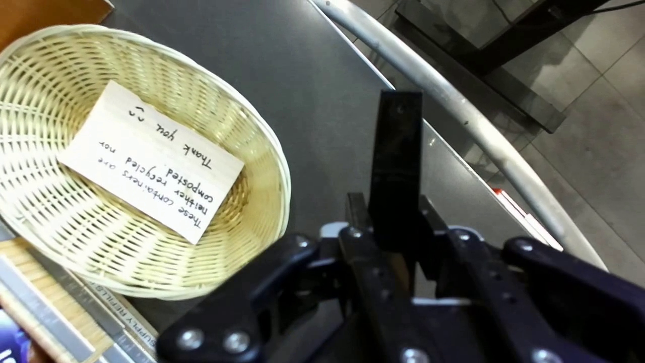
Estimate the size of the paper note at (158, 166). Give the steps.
True size ≈ 12.4 cm
Edge pixels: (86, 121), (220, 204)
Apparent size = √((220 − 86)² + (204 − 121)²) = 158 px
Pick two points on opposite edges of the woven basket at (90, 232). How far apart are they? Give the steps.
True size ≈ 17.7 cm
Edge pixels: (145, 38), (145, 297)
Apparent size = 297 − 38 = 259 px
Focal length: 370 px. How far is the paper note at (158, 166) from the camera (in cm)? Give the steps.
Depth = focal length × true size / apparent size = 370 × 12.4 / 158 = 29.0 cm
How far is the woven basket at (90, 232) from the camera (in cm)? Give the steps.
Depth = focal length × true size / apparent size = 370 × 17.7 / 259 = 25.3 cm
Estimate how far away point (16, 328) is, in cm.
22.5
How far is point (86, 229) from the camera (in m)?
0.277
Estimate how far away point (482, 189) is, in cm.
30.9
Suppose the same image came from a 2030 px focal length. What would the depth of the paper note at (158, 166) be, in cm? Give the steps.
Depth = focal length × true size / apparent size = 2030 × 12.4 / 158 = 159.3 cm
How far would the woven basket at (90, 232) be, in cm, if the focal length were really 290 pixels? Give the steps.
Depth = focal length × true size / apparent size = 290 × 17.7 / 259 = 19.8 cm
